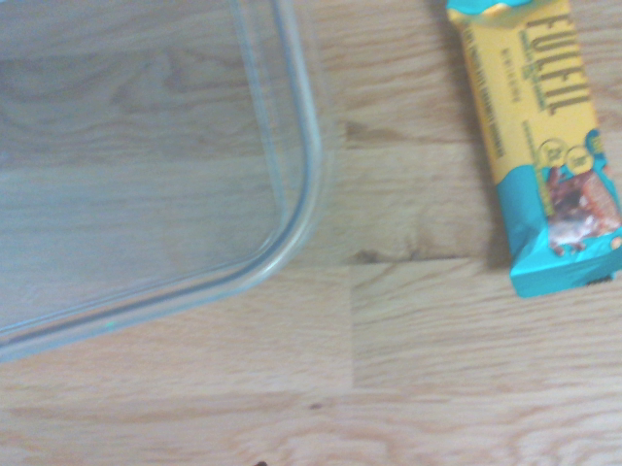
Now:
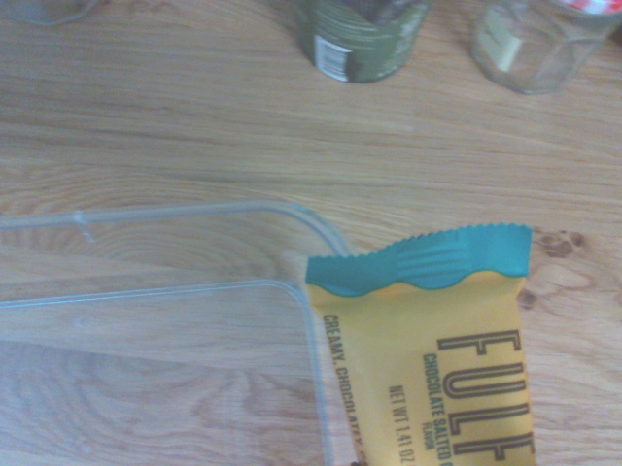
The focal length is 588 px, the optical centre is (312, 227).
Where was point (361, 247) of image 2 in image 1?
out of view
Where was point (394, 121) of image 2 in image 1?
out of view
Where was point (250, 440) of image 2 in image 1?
[180, 117]
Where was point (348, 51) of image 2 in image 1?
out of view
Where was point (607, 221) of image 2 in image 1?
out of view
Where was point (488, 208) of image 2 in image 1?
out of view
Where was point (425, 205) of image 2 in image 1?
out of view
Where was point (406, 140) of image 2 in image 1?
out of view
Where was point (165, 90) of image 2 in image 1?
out of view
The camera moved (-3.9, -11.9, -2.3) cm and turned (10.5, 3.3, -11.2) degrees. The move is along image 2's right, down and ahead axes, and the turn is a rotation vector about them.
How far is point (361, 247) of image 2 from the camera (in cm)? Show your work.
Same point in image 1: out of view, so can't triangulate
Depth by eye ≈ 32.9 cm
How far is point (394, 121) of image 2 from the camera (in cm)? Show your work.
Same point in image 1: out of view, so can't triangulate
Depth by eye ≈ 35.5 cm
